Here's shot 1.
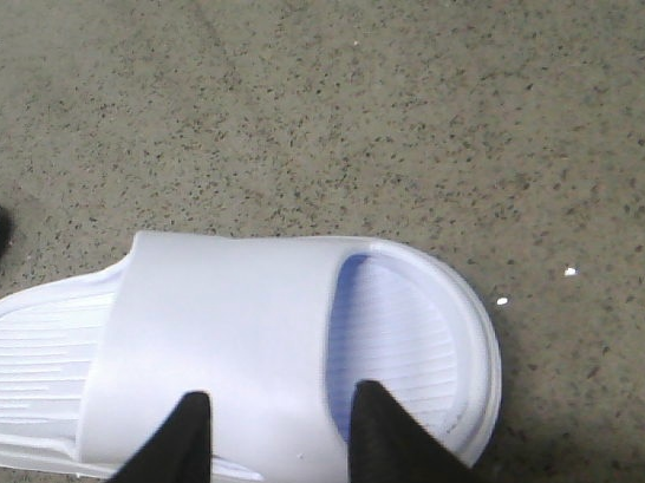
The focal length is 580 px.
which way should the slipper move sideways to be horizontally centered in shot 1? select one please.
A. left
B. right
B
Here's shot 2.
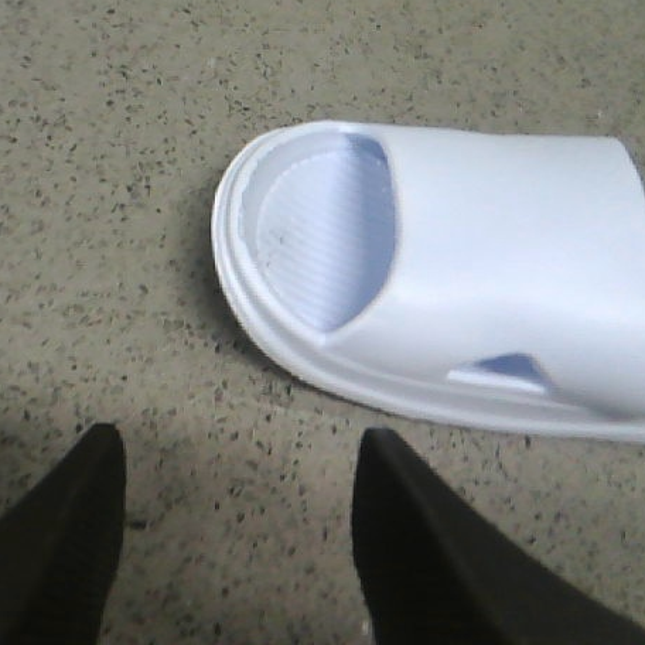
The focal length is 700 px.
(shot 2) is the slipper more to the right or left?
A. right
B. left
A
